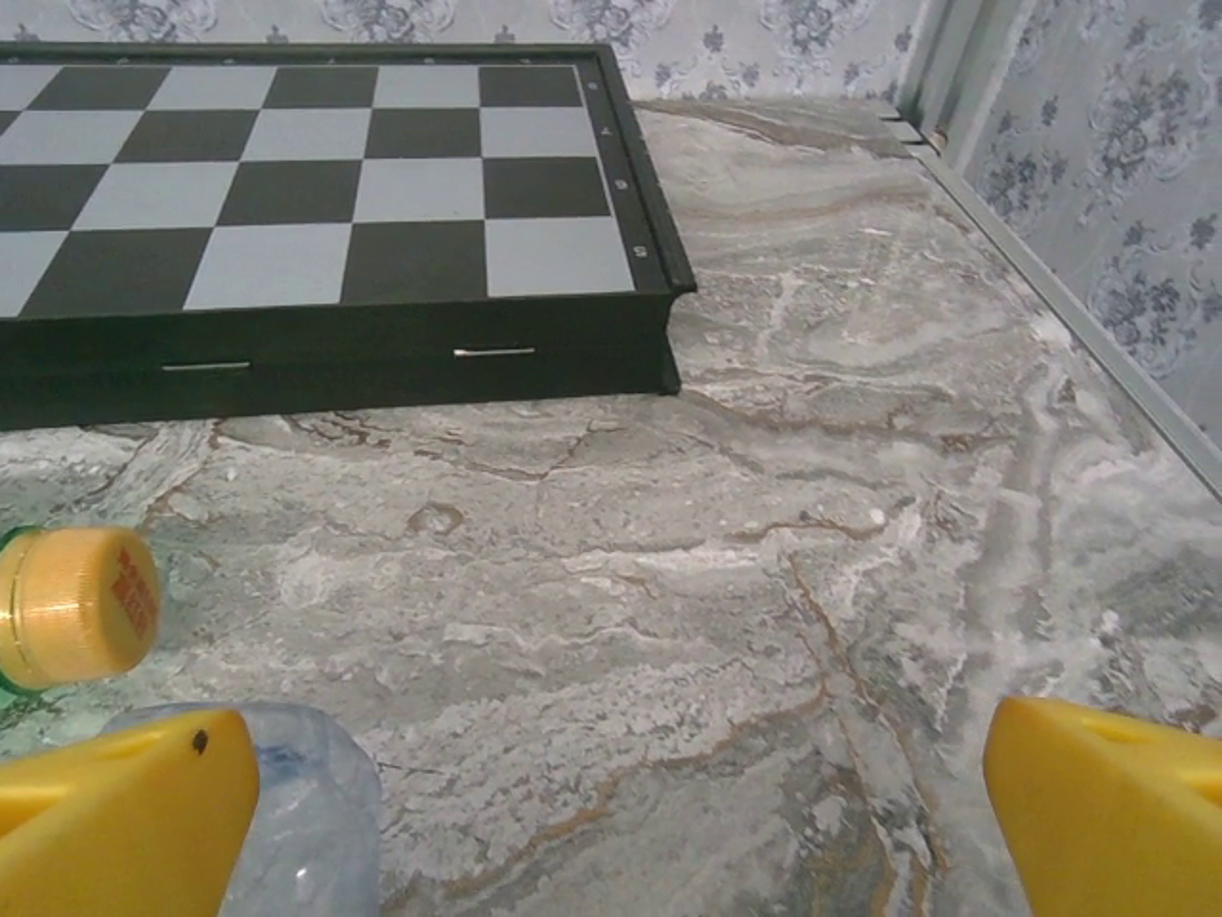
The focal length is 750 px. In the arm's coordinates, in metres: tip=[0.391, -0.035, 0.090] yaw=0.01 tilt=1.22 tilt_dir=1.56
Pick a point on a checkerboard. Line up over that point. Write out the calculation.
Checkerboard: pixel (205, 186)
Going straight down, the gripper lands at: (604, 899)
Offset right in the image ≈ -0.127 m
Offset up in the image ≈ 0.188 m
Image right, in the arm's axes = (cos(yaw), sin(yaw)) = (cos(0.01), sin(0.01)) = (1.000, 0.010)
Image up, in the arm's axes = (-sin(yaw), cos(yaw)) = (-0.010, 1.000)
Move = offset right * image right + offset up * image up = -0.127 * (1.000, 0.010) + 0.188 * (-0.010, 1.000) = (-0.129, 0.187) m
New position = tip + move = (0.391, -0.035) + (-0.129, 0.187) = (0.262, 0.152) m
Length of the move = sqrt((-0.129)^2 + 0.187^2) = 0.227 m
Lined up to begin with (within 0.02 m)? 0.227 >= 0.02, so no
